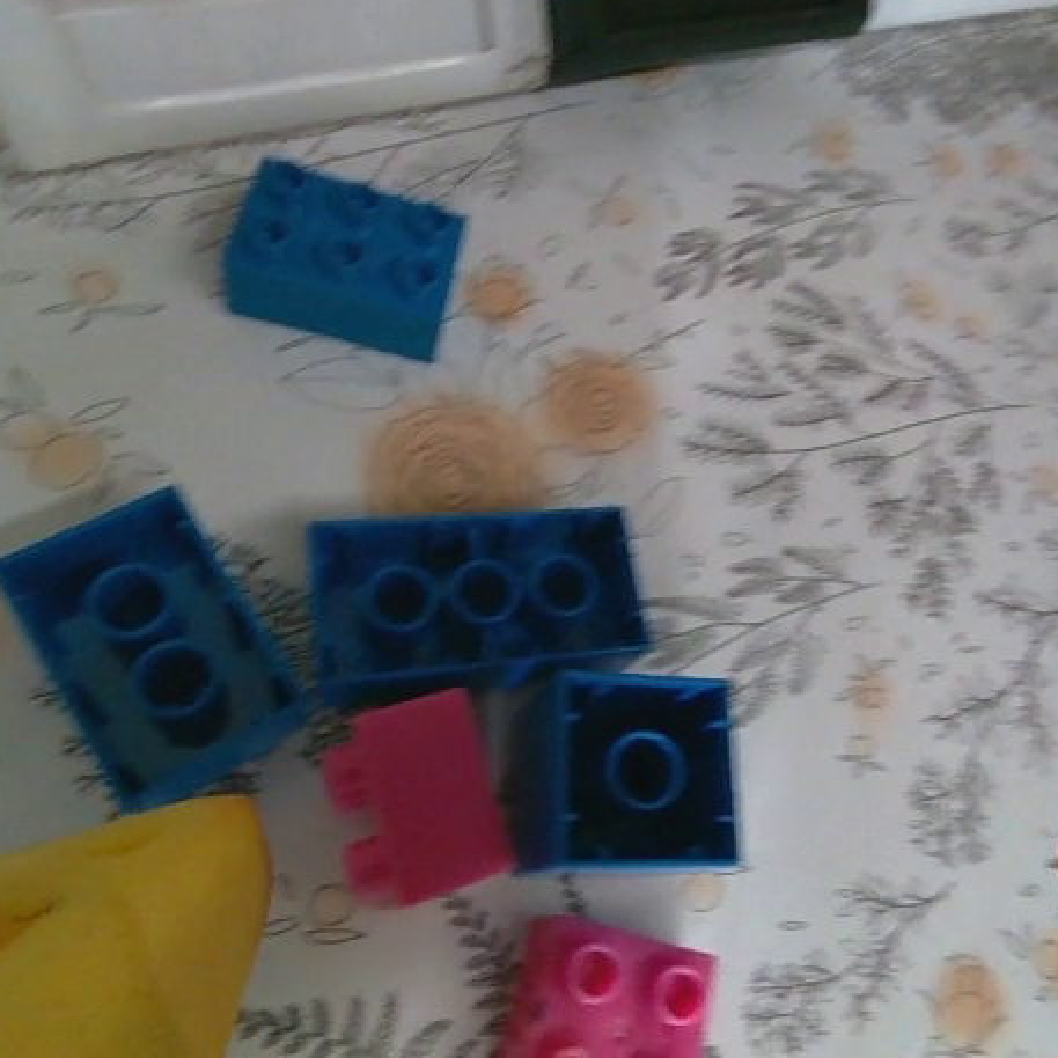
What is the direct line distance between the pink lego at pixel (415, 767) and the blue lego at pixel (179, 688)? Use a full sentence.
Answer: distance from the pink lego at pixel (415, 767) to the blue lego at pixel (179, 688) is roughly 4.4 cm
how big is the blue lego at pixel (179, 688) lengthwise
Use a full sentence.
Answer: At its longest, the blue lego at pixel (179, 688) measures roughly 5.0 cm.
